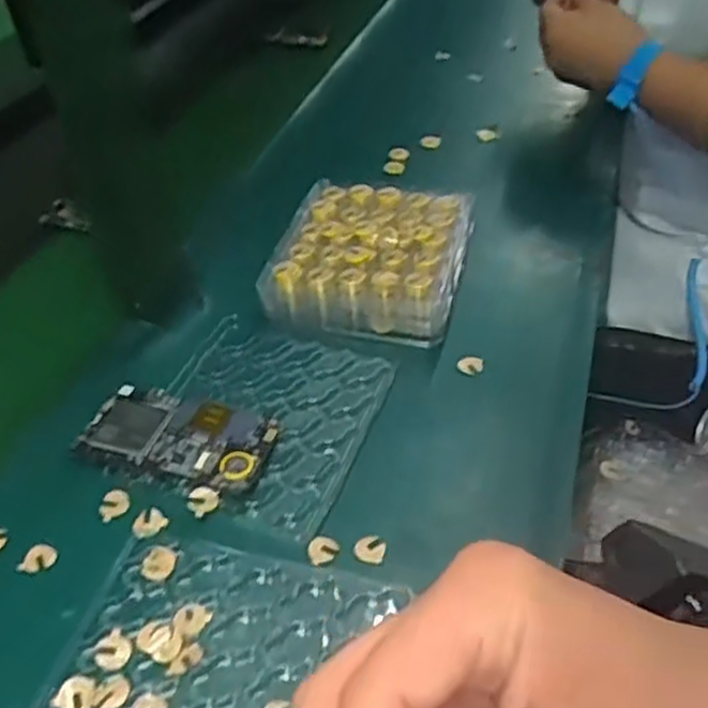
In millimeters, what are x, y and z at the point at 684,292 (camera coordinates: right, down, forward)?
(355, -65, 825)

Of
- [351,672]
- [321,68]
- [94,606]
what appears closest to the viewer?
[351,672]

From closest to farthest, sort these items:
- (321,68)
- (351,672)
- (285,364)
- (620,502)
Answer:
(351,672) < (285,364) < (620,502) < (321,68)

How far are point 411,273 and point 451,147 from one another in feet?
1.003

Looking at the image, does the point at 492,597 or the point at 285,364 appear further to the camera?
the point at 285,364

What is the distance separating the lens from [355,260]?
0.594 m

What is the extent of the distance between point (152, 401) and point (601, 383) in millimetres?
452

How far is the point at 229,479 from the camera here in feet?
1.575

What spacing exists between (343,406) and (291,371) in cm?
5.2

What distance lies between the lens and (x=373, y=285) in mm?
574

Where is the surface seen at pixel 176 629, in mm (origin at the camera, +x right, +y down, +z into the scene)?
(-96, 148, 415)

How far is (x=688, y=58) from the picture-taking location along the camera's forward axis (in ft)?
2.387

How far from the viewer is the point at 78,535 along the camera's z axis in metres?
0.466

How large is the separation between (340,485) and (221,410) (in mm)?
102

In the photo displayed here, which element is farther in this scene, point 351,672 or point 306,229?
point 306,229

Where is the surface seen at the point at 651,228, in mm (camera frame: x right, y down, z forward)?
(336, -141, 870)

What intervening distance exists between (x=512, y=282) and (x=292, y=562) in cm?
33.1

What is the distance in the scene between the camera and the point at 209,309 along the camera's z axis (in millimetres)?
601

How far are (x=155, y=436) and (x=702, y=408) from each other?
0.574 m

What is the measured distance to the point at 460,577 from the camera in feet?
0.701

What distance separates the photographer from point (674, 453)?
2.619 ft

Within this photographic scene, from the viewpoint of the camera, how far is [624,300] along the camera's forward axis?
816 mm

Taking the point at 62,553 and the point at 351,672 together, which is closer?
the point at 351,672
